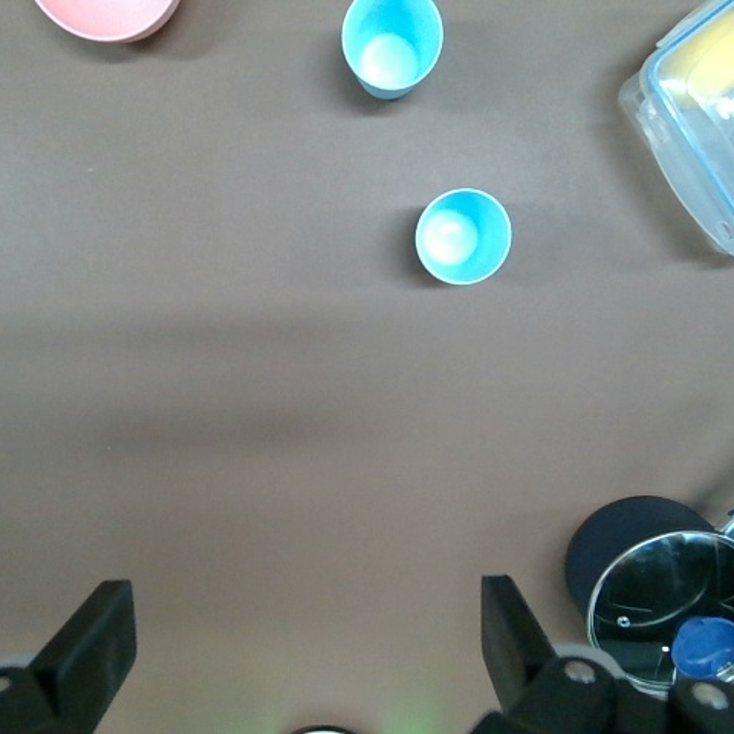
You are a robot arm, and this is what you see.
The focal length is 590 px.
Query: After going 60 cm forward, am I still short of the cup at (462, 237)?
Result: No.
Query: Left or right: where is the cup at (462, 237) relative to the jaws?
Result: right
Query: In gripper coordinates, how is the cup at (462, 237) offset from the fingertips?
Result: Right by 12.0 cm, up by 13.6 cm, forward by 40.3 cm.
